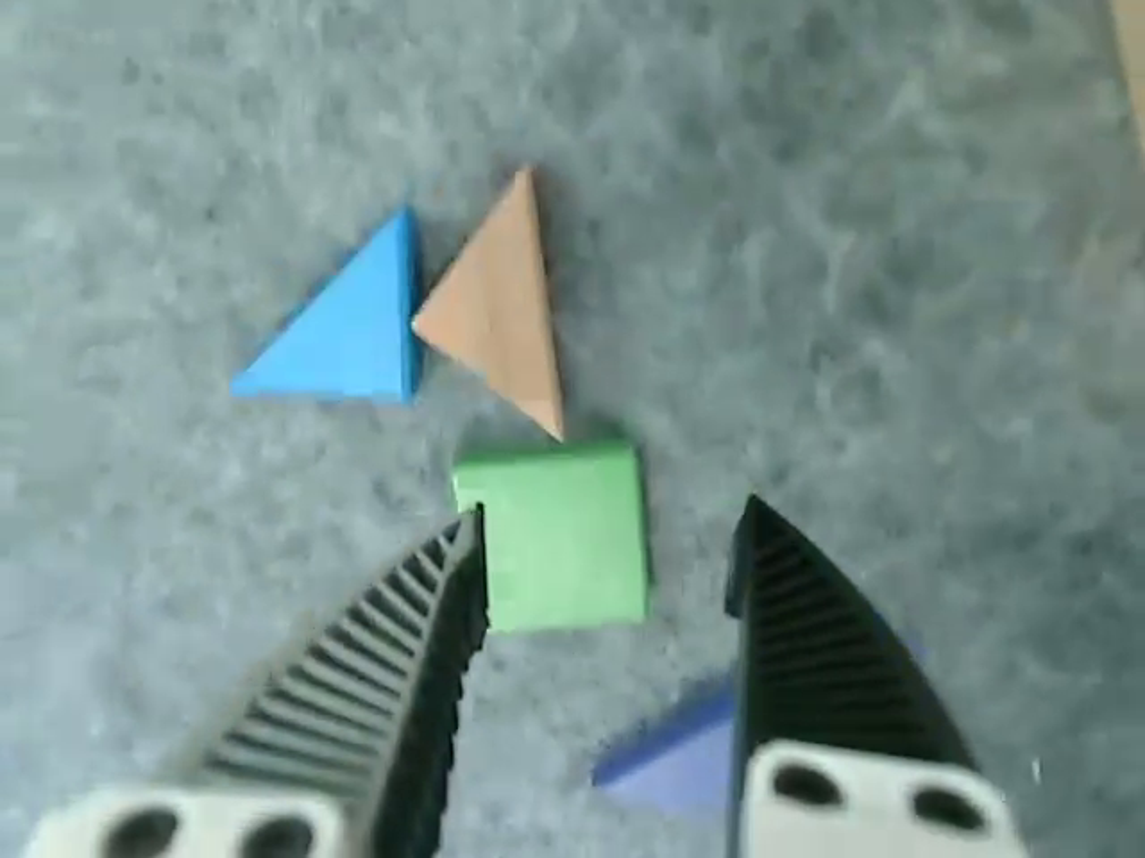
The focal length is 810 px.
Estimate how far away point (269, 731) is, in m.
0.082
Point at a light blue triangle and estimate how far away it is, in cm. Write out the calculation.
Position in the image: (342, 331)
Opposite edges: (315, 294), (414, 390)
Size in the image = sqrt((414 - 315)^2 + (390 - 294)^2) = 138 px
True size ≈ 2.5 cm
Distance from the camera = focal length * true size / size in the image = 810 * 2.5 / 138 = 14.7 cm
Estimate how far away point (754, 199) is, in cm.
14.4
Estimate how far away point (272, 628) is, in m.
0.175
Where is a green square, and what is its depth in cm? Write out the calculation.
Position in the image: (557, 535)
Opposite edges: (545, 448), (560, 628)
Size in the image = sqrt((560 - 545)^2 + (628 - 448)^2) = 181 px
True size ≈ 3.7 cm
Distance from the camera = focal length * true size / size in the image = 810 * 3.7 / 181 = 16.6 cm
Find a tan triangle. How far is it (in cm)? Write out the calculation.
Position in the image: (503, 313)
Opposite edges: (414, 320), (549, 302)
Size in the image = sqrt((549 - 414)^2 + (320 - 302)^2) = 136 px
True size ≈ 2.5 cm
Distance from the camera = focal length * true size / size in the image = 810 * 2.5 / 136 = 14.9 cm
